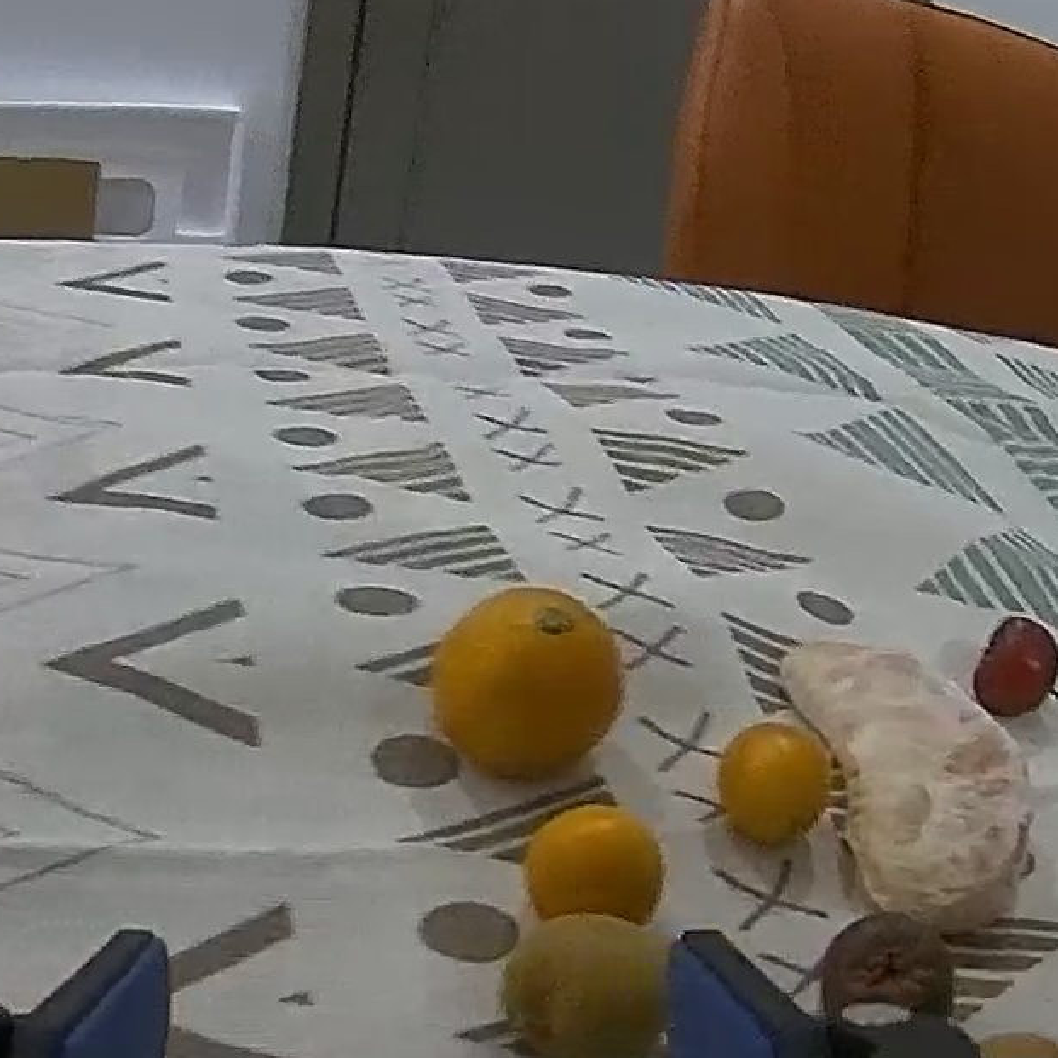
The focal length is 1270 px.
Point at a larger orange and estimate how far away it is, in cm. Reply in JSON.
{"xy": [529, 667], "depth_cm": 24.5}
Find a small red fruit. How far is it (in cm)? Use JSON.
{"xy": [1021, 660], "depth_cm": 29.6}
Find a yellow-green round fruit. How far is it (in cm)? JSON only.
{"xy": [586, 982], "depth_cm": 19.1}
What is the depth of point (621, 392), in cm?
41.8
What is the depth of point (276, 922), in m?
0.217
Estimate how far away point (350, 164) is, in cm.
163.5
